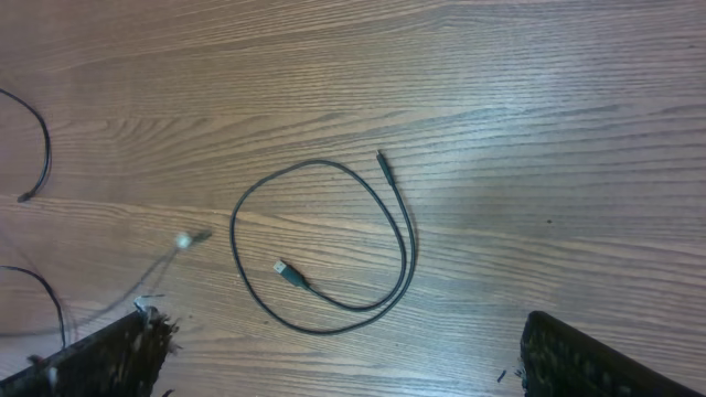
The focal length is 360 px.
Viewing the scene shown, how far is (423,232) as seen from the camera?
37.5cm

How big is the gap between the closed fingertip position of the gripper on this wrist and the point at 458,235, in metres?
0.290

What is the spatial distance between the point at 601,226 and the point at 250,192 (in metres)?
0.374

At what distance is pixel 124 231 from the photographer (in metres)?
0.530

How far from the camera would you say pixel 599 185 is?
31.8 centimetres

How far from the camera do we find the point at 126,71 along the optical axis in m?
0.506

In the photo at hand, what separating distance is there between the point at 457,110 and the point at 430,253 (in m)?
0.147

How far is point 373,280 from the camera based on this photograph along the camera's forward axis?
1.308ft

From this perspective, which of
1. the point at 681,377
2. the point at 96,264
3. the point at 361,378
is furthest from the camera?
the point at 96,264

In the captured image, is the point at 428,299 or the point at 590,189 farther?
the point at 428,299

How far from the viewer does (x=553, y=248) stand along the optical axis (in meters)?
0.334

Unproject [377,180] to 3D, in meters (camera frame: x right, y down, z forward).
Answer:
(0.030, -0.018, 0.389)

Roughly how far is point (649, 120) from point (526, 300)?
0.624 ft

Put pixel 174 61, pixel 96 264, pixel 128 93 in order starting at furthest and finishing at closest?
pixel 96 264 > pixel 128 93 > pixel 174 61

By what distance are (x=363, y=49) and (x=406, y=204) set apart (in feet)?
0.568

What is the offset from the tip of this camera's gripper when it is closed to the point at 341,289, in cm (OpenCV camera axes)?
(-1.0, 7.2, 31.8)

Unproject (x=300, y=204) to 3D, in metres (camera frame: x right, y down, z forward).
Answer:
(-0.058, 0.009, 0.424)

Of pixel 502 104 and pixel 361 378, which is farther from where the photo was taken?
pixel 361 378

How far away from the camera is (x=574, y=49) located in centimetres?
31.7

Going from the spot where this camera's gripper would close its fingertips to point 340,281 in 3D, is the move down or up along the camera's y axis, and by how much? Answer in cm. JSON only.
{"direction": "down", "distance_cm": 6.3}

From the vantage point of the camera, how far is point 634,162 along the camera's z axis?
30.7cm

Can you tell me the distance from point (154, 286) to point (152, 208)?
0.371 ft

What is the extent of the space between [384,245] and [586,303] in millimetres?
197

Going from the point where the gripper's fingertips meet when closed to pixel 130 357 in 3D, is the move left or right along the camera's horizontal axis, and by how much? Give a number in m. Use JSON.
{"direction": "left", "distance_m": 0.049}

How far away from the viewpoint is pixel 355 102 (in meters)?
0.391

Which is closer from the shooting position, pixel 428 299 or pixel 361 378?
pixel 428 299

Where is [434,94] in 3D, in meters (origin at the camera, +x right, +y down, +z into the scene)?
(0.085, -0.104, 0.362)
